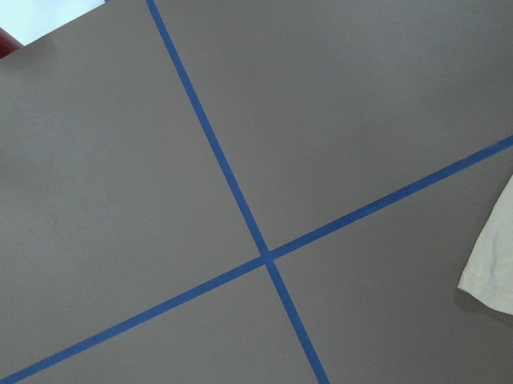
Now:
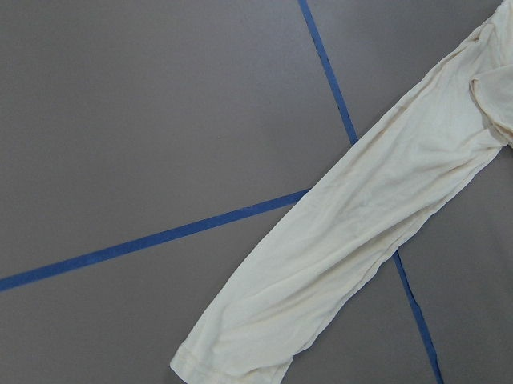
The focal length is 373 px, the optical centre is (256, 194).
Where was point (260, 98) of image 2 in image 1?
[478, 45]
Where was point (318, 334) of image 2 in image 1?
out of view
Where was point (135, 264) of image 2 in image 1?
[405, 209]
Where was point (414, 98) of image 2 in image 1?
out of view
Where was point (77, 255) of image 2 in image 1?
[357, 209]
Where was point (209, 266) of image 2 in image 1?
[470, 202]
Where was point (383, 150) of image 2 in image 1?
out of view
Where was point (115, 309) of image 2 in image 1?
[398, 247]
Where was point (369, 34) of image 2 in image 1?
out of view
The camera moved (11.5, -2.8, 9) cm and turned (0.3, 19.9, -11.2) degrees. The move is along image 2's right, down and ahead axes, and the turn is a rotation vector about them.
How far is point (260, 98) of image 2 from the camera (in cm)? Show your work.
Same point in image 1: (478, 45)
Lens distortion: small
Corrected for the turn = (478, 45) rotated by (-0.3, -19.9, 11.2) degrees = (348, 95)
Disparity in x = 348 − 260 = 88 px
Pixels from centre = 348 − 256 = 92 px
Depth = (focal length × move right − pixels from centre × move ahead) / disparity = (373 × 11.5 − 92 × 9) / 88 = (4289.5 − 828) / 88 = 3461.5 / 88 = 39.3 cm
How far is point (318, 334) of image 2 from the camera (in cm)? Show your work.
Same point in image 1: out of view, so can't triangulate
Depth ≈ 35.7 cm
